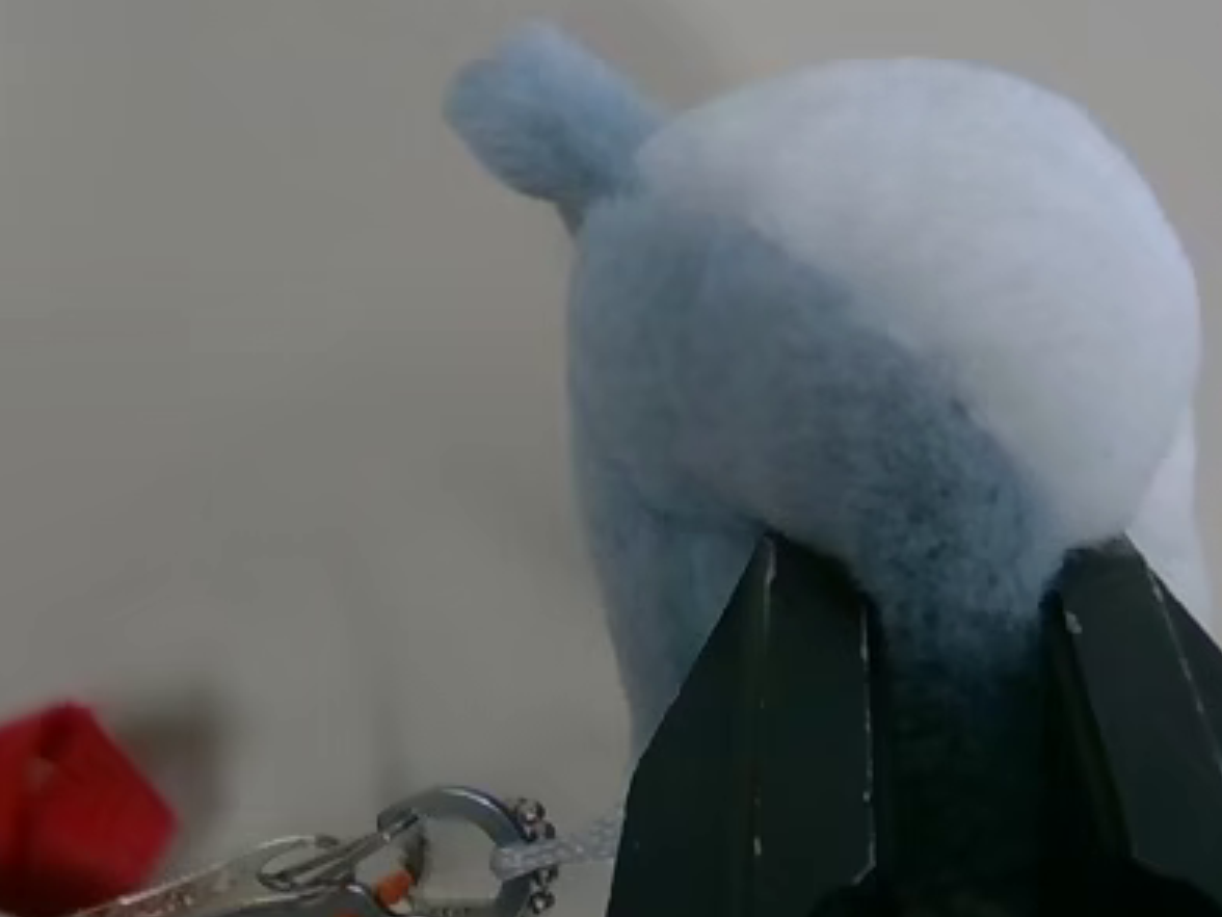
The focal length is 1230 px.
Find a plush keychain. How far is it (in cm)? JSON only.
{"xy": [883, 307], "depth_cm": 7.7}
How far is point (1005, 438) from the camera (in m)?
0.075
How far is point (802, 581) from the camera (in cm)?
7.5
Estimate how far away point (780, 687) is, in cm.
6.8
